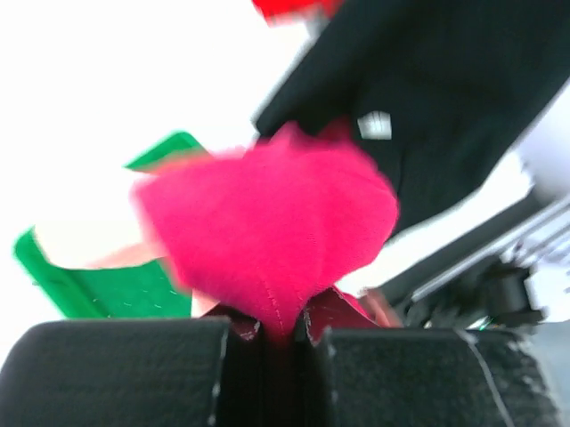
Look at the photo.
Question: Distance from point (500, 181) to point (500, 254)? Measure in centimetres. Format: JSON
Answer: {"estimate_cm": 13.7}

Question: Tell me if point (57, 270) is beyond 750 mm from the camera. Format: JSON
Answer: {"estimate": false}

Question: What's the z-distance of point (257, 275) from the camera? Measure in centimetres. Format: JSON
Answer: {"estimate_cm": 9.5}

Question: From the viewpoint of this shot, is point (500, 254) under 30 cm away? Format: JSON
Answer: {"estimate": false}

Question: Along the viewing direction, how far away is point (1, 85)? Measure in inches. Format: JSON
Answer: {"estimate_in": 19.3}

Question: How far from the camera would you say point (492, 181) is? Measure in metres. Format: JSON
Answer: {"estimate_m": 0.611}

